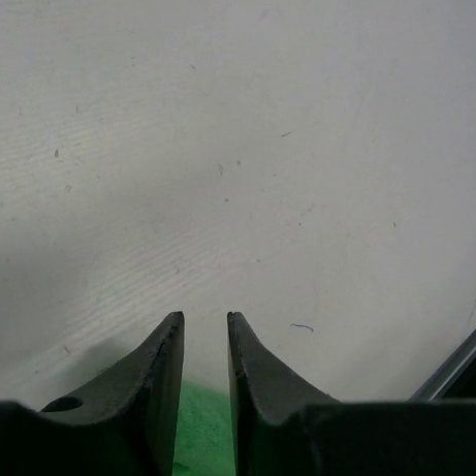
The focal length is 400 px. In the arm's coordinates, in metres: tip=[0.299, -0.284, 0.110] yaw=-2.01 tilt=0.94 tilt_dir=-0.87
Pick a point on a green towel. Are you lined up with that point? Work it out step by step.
Green towel: at (207, 455)
Going straight down, the gripper lands at: (126, 289)
Offset right in the image ≈ 0.032 m
Offset up in the image ≈ -0.089 m
Image right, in the arm's axes = (cos(yaw), sin(yaw)) = (cos(-2.01), sin(-2.01)) = (-0.425, -0.905)
Image up, in the arm's axes = (-sin(yaw), cos(yaw)) = (0.905, -0.425)
Move = offset right × image right + offset up × image up = 0.032 × (-0.425, -0.905) + (-0.089) × (0.905, -0.425) = (-0.094, 0.009) m
New position = tip + move = (0.299, -0.284) + (-0.094, 0.009) = (0.205, -0.275) m
Distance to move = √((-0.094)² + 0.009²) = 0.094 m
Lined up (within 0.02 m)? 0.094 ≥ 0.02, so no
